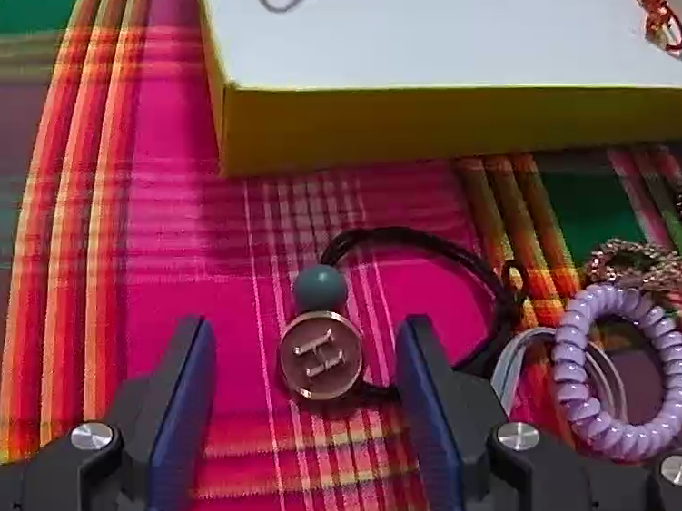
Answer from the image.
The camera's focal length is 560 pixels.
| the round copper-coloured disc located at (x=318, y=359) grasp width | 1.9 centimeters. |
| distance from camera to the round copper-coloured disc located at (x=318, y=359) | 12.3 centimeters. |
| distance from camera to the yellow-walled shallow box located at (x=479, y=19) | 22.5 centimeters. |
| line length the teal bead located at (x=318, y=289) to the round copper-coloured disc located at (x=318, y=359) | 1.7 centimeters. |
